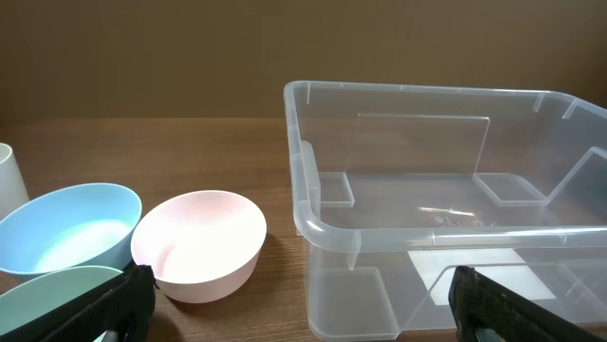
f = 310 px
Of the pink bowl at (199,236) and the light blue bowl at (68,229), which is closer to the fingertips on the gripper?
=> pink bowl
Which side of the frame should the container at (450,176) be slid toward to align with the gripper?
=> left
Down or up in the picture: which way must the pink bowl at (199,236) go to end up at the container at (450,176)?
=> up
